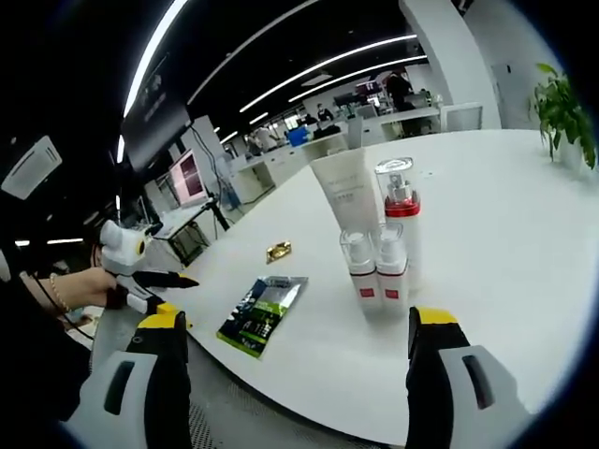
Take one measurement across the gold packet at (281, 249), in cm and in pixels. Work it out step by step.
Actual size ~ 6.1 cm
Edge pixels: (267, 256), (290, 246)
Size in the image = sqrt((290 - 267)**2 + (256 - 246)**2) = 25 px
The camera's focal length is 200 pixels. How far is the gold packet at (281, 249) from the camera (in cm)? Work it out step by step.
Distance = focal length * actual size / size in the image = 200 * 6.1 / 25 = 48.8 cm
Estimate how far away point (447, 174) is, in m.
0.421
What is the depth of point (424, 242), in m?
0.282
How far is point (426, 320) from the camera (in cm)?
7.6
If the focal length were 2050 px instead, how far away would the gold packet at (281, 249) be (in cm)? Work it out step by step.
Distance = focal length * actual size / size in the image = 2050 * 6.1 / 25 = 500.2 cm
